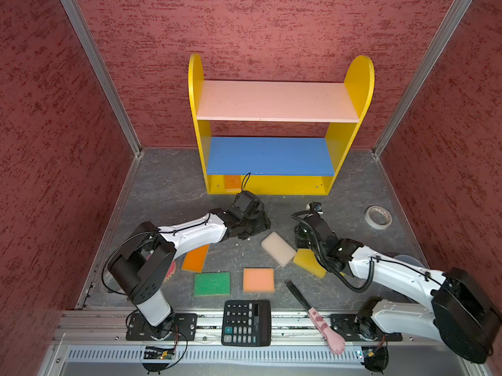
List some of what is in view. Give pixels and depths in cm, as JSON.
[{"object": "yellow shelf unit", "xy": [275, 165], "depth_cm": 91.9}, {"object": "perforated cable duct", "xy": [81, 354], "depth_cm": 70.8}, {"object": "green scrub sponge", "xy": [205, 283], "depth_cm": 82.3}, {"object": "peach orange sponge", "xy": [254, 280], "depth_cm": 82.0}, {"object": "black calculator", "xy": [246, 323], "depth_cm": 74.1}, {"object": "pink handled black brush", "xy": [337, 344], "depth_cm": 70.8}]
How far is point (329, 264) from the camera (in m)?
0.628
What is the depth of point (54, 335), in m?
0.739
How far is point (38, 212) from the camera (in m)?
0.682
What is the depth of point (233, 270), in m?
0.865
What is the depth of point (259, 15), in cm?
80.5
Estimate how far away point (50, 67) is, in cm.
72.3
